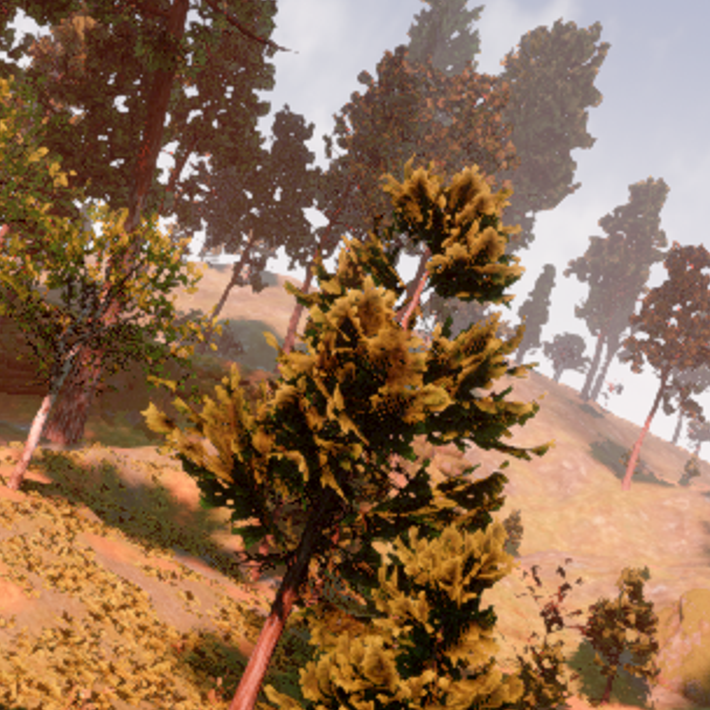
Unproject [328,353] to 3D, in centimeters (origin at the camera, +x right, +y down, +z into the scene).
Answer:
(-63, -5, 1488)

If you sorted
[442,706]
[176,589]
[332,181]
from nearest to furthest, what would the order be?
[442,706] < [176,589] < [332,181]

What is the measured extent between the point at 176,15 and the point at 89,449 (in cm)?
2315

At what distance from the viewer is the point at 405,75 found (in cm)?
6588

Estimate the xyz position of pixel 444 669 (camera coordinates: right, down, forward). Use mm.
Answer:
(925, 3492, 8720)

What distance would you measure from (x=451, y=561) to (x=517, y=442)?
76884mm

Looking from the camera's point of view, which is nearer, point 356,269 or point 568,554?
point 356,269

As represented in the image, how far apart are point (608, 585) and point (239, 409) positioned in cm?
3977

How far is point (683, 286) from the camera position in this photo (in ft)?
246

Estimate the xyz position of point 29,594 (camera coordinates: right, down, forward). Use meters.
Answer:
(-8.25, 6.00, 17.99)

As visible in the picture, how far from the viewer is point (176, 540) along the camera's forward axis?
31.8 metres

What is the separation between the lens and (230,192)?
70.5 metres

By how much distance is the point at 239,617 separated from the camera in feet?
77.6

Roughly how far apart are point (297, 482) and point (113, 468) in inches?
848

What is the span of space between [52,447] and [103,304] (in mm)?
14264

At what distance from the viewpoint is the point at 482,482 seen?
51.2 feet

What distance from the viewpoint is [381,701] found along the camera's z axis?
780cm

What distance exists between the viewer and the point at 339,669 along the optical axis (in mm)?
9251

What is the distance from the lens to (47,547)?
68.0 ft

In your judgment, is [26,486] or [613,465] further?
[613,465]

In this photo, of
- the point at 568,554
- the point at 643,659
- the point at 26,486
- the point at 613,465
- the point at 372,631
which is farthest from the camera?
the point at 613,465

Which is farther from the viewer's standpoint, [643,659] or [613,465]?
[613,465]

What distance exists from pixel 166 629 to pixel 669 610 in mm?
29680
